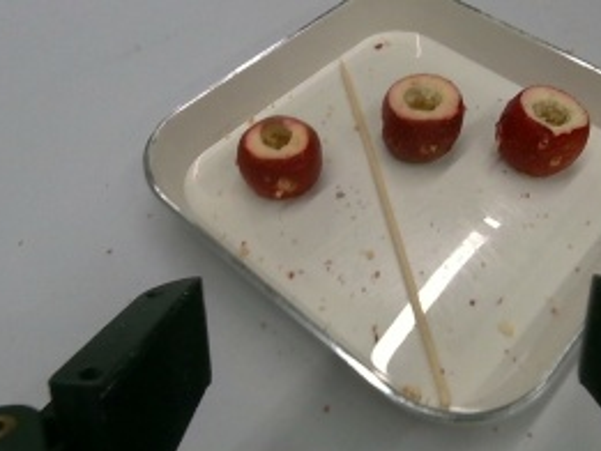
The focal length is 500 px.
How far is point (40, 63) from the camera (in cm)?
22.0
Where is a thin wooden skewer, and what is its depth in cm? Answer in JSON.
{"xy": [436, 371], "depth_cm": 14.5}
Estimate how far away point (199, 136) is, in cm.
18.6
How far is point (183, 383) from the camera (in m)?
0.086
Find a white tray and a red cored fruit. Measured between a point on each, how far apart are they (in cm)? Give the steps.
White tray: at (512, 235), depth ≈ 17.0 cm
Red cored fruit: at (542, 125), depth ≈ 16.5 cm
Gap in the image plane ≈ 3.7 cm
Depth gap = 17.0 - 16.5 = 0.5 cm
Straight-line distance = √(gap in the image plane² + depth gap²) = √(3.7² + 0.5²) = 3.7 cm
